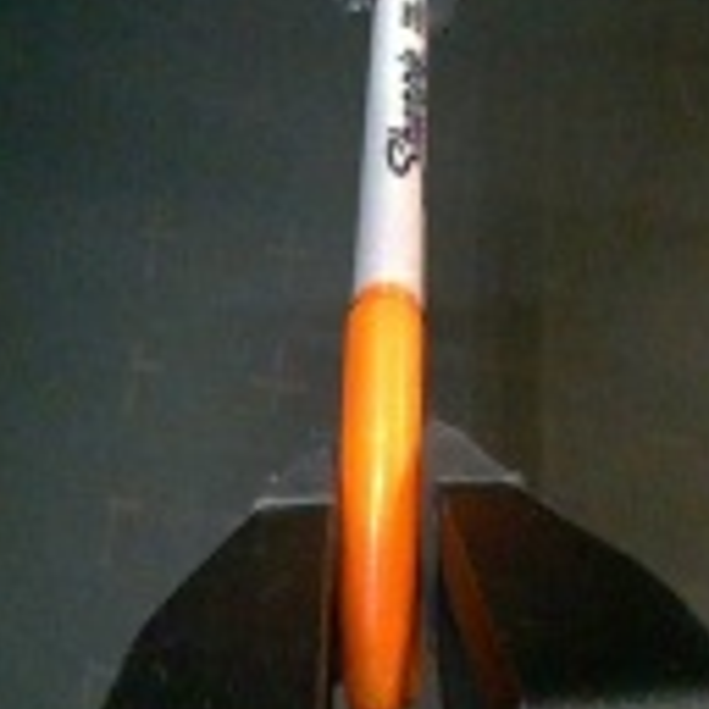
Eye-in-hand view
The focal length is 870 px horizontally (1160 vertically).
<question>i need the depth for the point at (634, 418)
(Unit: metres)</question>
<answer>The camera is 0.294 m from the point at (634, 418).</answer>
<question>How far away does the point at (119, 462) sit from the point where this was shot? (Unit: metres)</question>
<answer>The point at (119, 462) sits about 0.287 m away.</answer>
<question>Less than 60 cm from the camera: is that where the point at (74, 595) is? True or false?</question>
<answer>true</answer>
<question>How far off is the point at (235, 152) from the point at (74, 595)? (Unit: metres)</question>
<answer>That's roughly 0.131 m.</answer>
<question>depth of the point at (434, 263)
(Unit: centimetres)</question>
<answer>I'd say 31.0 cm.</answer>
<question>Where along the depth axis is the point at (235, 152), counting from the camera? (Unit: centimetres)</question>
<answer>Close to 32.2 cm.</answer>
